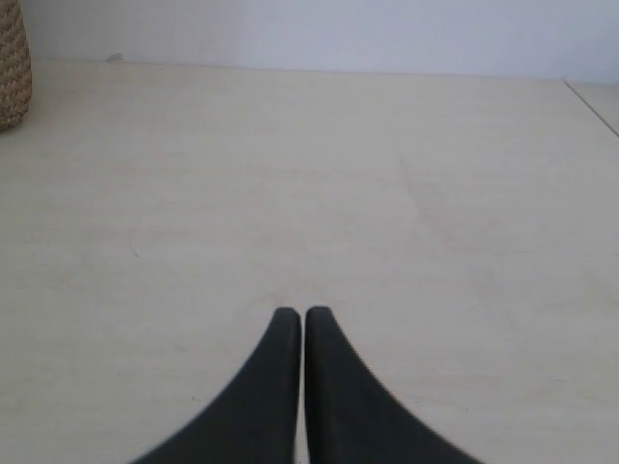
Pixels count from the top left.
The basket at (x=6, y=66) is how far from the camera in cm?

46.2 centimetres

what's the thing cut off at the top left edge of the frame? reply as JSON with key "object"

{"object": "brown woven item, likely a basket"}

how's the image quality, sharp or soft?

a bit soft and blurry

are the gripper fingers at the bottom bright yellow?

No, the gripper fingers are dark, close to black.

